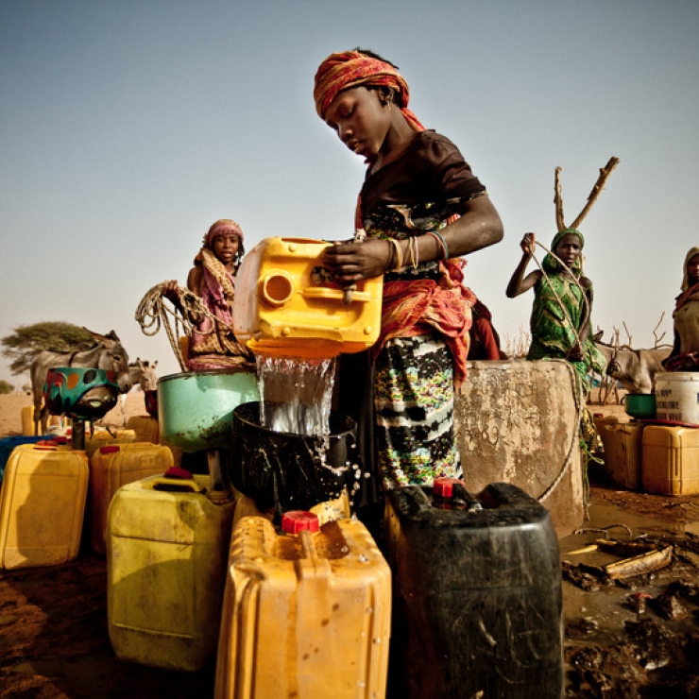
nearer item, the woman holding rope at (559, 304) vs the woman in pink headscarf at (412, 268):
the woman in pink headscarf
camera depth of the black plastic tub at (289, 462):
4.9 feet
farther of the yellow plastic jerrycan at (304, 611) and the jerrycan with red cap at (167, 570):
the jerrycan with red cap
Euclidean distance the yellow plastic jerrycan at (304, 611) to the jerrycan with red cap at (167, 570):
2.0 feet
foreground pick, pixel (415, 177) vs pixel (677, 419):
pixel (415, 177)
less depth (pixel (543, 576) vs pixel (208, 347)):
pixel (543, 576)
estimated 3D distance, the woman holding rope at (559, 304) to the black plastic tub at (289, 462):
9.1 feet
